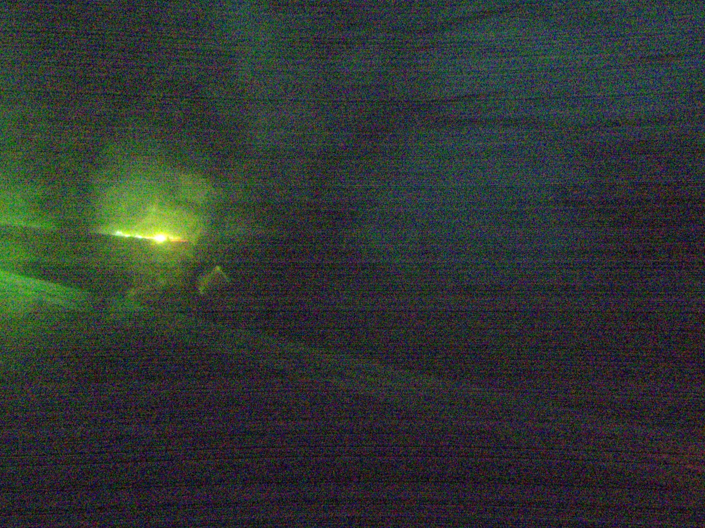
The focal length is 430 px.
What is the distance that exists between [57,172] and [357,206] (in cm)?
852

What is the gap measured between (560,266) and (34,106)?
13328 millimetres

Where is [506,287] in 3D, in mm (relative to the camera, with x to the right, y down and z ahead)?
(1889, 280, 5208)

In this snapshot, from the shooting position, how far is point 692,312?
340 centimetres

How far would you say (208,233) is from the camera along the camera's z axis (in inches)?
358

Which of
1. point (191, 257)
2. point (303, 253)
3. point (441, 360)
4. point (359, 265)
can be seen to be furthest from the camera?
point (441, 360)

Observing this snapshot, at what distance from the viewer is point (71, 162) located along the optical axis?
1091 cm

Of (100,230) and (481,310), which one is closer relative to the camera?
(481,310)

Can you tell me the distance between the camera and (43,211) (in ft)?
40.8

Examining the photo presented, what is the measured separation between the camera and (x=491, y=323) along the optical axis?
40.2m

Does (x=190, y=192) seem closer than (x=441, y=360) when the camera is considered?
Yes

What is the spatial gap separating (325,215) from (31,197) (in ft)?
35.8

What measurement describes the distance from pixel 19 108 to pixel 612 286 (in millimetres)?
14916

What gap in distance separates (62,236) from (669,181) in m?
14.2

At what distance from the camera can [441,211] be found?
870 cm

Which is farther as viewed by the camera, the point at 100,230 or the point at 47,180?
the point at 100,230

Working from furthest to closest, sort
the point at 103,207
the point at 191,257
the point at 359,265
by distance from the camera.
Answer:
1. the point at 103,207
2. the point at 191,257
3. the point at 359,265

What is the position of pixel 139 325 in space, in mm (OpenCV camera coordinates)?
(-2760, 777, 5797)

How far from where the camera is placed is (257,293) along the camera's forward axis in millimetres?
8080

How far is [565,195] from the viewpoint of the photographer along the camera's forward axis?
4557 mm

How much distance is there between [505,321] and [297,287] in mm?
41078

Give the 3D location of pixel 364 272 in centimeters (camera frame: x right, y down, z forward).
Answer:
(24, 16, 823)

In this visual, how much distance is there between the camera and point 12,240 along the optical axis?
1186 centimetres
